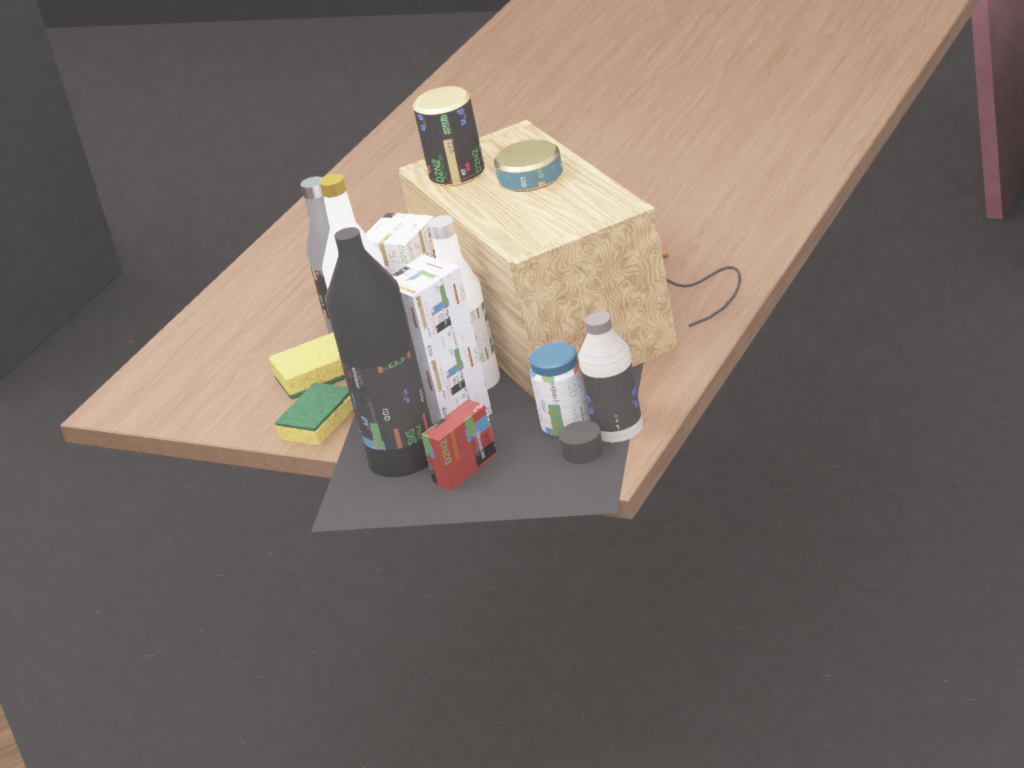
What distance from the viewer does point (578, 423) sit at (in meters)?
2.528

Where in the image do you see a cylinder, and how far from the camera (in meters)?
(581,442), 2.493 meters

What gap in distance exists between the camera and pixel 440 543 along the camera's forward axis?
3.874m

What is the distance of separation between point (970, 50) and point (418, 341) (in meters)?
3.068

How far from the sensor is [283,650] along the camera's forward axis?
145.28 inches

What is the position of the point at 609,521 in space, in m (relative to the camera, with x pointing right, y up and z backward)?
(0.176, -0.248, -3.836)

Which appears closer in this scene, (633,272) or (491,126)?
(633,272)

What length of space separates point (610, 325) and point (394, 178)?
34.35 inches

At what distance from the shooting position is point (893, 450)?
386.1 cm

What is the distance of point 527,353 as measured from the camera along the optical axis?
102.48 inches

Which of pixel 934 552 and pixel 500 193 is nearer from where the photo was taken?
pixel 500 193

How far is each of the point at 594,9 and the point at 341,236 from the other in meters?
1.389

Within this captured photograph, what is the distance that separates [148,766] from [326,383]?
102.6 cm

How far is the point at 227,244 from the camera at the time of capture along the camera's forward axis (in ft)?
16.638

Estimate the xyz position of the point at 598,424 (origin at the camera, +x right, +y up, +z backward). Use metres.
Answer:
(0.103, -0.048, -2.528)

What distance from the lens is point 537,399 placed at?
2.545m

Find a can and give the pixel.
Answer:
(528, 165)

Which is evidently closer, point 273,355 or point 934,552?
point 273,355

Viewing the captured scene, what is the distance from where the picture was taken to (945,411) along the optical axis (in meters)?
3.935
